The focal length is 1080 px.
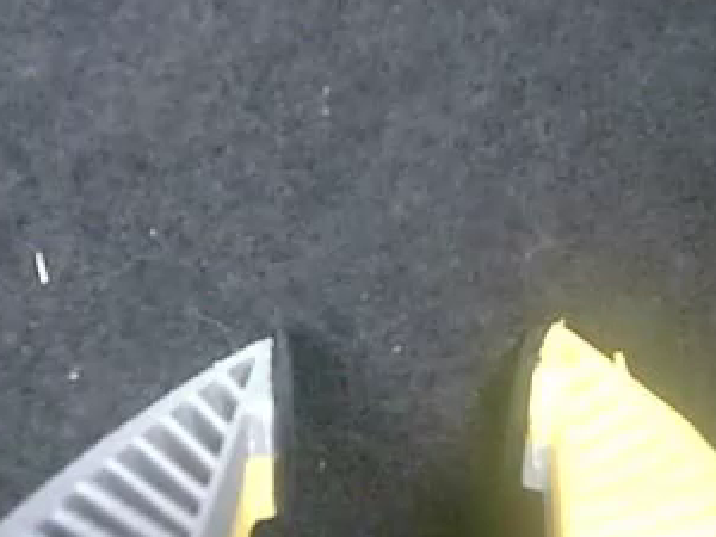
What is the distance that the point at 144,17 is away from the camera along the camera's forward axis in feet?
0.372

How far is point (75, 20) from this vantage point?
0.113 m

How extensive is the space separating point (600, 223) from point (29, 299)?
0.064 m

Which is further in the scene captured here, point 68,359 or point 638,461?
point 68,359

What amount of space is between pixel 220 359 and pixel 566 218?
0.140 ft

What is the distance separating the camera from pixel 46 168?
4.62 inches

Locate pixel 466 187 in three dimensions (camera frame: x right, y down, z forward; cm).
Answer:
(1.2, -0.9, 12.1)

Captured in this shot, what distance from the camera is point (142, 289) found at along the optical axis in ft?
0.399

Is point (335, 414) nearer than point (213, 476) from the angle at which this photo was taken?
No

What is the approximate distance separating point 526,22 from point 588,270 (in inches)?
1.17

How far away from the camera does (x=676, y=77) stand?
12.0cm

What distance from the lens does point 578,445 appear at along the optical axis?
104 millimetres

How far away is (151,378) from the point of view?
0.124 m

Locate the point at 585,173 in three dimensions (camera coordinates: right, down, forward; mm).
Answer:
(26, -11, 122)

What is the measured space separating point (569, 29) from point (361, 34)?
0.023 meters

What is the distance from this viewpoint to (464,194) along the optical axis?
0.122 metres

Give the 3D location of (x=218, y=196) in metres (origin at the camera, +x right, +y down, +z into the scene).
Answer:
(-0.015, -0.008, 0.119)

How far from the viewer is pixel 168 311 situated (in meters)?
0.122

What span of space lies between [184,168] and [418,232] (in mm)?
27
